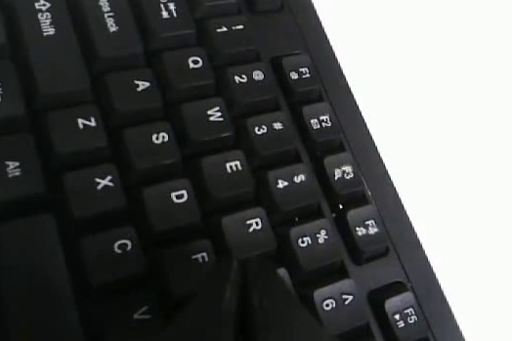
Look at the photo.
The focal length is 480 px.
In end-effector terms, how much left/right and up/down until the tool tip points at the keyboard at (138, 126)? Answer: 0.031 metres to the left and 0.039 metres up
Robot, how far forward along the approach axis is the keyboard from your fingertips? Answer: approximately 0.041 metres
